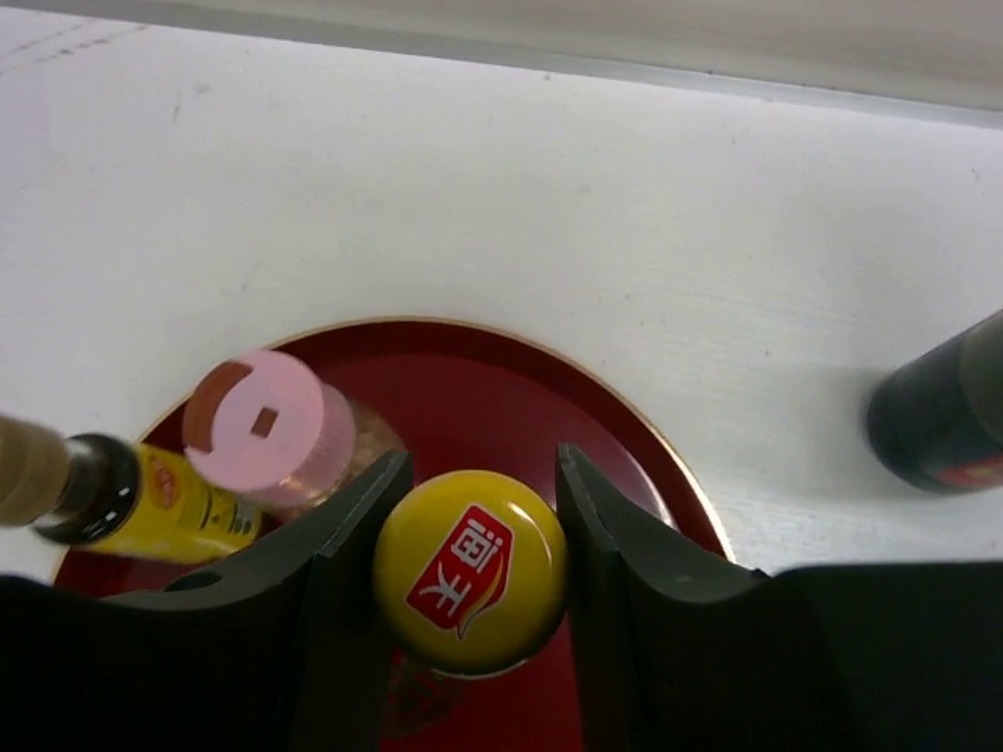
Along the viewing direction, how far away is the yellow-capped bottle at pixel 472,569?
~9.3 cm
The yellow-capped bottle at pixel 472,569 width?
~3.0 cm
